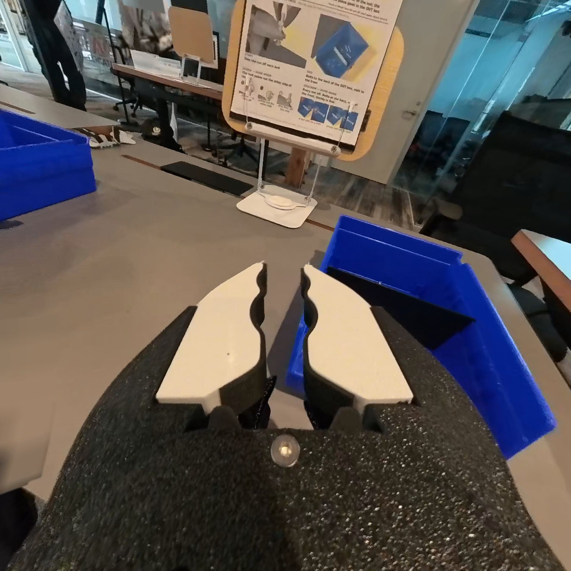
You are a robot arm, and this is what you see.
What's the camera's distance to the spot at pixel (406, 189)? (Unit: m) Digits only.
3.608

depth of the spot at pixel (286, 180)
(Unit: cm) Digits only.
268.9

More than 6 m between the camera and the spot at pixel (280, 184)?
No

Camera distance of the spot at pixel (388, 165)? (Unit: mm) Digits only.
3463

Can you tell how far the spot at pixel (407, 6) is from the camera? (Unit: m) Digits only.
2.576

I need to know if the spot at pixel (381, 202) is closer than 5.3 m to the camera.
Yes

